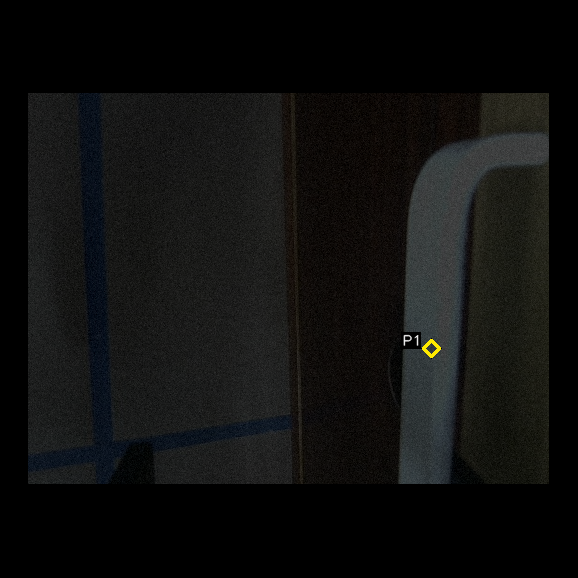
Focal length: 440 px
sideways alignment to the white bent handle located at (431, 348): 4.1 cm to the right
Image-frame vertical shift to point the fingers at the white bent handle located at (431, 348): up
